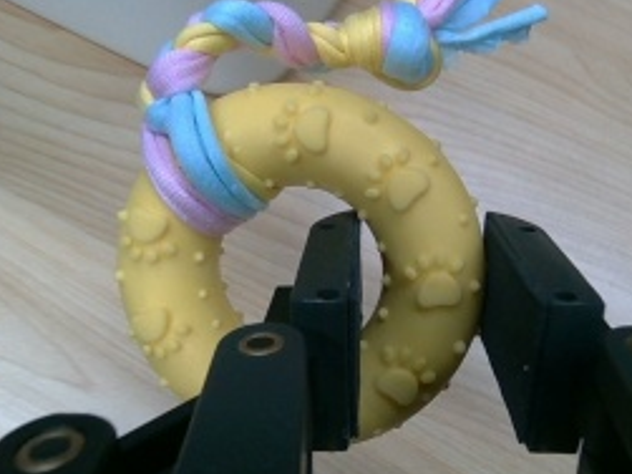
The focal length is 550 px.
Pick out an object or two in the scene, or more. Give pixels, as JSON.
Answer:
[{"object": "ring", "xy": [303, 250]}]

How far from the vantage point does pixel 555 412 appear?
7.5cm

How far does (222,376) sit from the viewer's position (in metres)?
0.066

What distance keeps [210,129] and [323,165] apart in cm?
1.9

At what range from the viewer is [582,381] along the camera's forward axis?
72 mm

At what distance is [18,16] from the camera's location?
267 mm

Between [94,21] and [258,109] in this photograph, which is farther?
[94,21]

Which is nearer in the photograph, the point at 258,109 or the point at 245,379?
the point at 245,379

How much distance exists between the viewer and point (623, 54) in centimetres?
24.8

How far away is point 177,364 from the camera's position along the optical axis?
9.9 cm

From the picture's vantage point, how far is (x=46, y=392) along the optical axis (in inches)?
8.40

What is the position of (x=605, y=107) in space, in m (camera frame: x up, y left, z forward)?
(0.060, -0.134, 0.239)

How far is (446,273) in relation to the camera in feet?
0.296

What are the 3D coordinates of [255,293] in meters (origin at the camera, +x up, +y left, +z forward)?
(-0.022, 0.023, 0.221)

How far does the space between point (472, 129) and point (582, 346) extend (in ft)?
0.597

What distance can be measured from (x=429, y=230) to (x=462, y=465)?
14.4 cm

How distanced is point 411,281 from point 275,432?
0.042m
